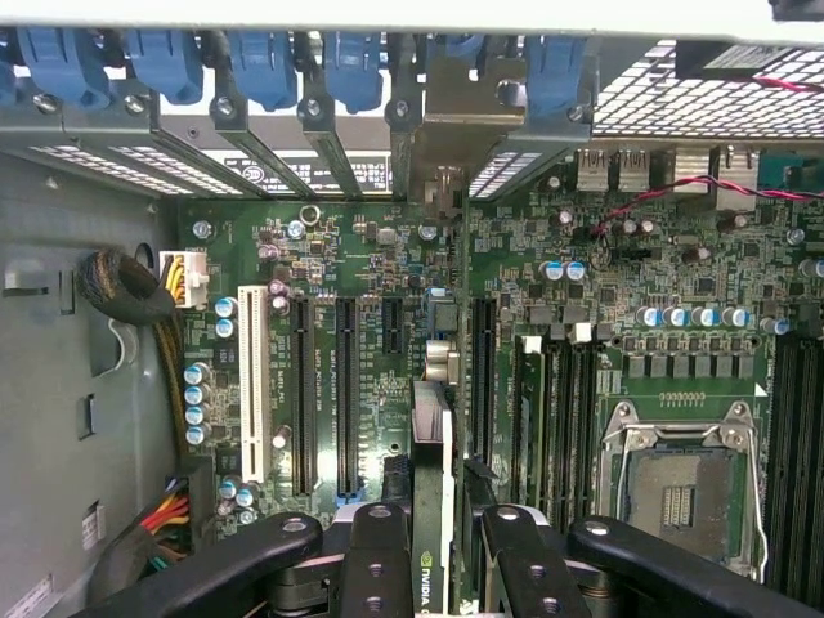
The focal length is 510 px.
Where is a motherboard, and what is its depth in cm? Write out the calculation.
Pixel: (599, 344)
Opposite edges: (185, 340), (773, 387)
Size in the image = √((773 - 185)² + (387 - 340)²) = 590 px
True size ≈ 27.4 cm
Depth = focal length × true size / size in the image = 510 × 27.4 / 590 = 23.7 cm
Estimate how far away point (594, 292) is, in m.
0.232
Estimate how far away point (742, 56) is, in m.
0.090
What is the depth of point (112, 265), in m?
0.167
